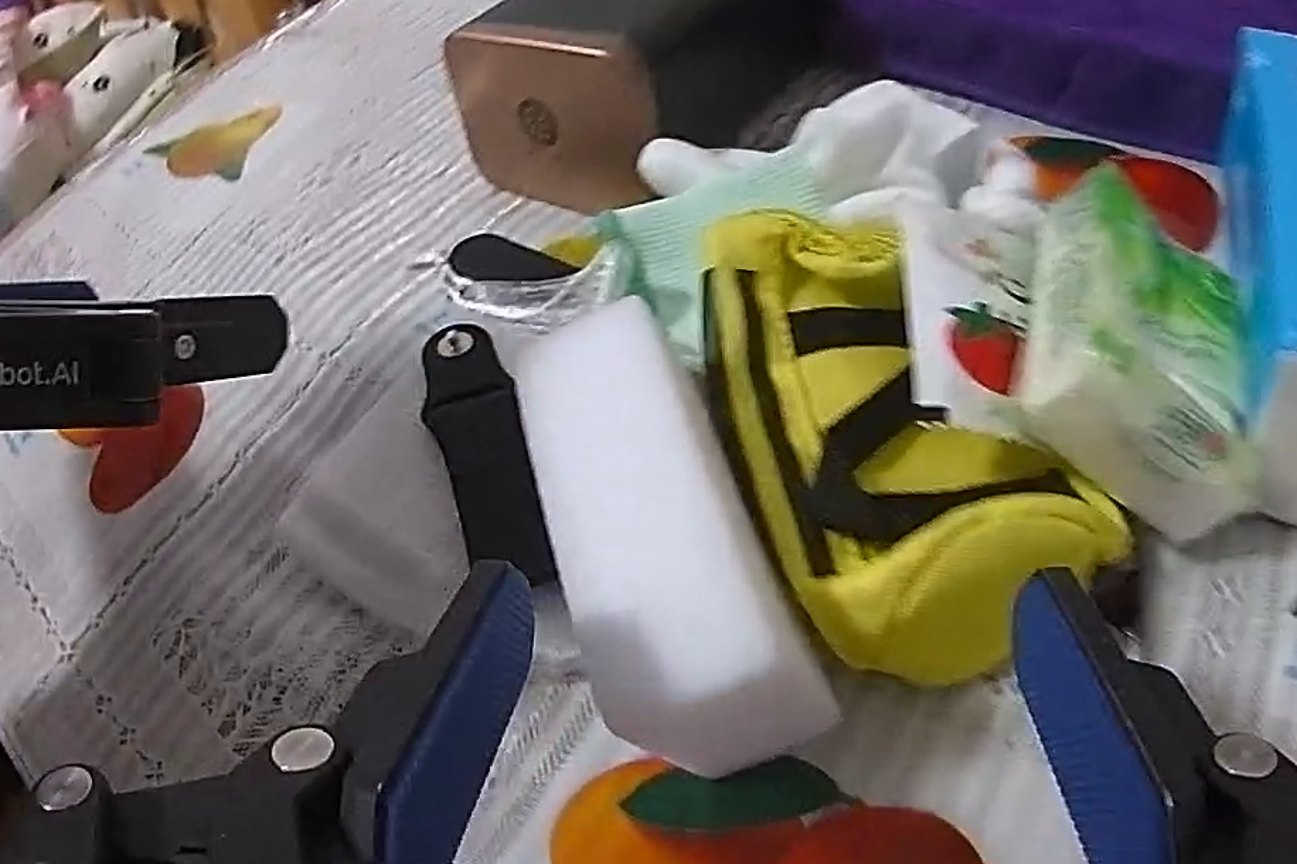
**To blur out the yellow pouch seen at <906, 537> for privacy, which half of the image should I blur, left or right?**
right

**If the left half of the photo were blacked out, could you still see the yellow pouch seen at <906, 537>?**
yes

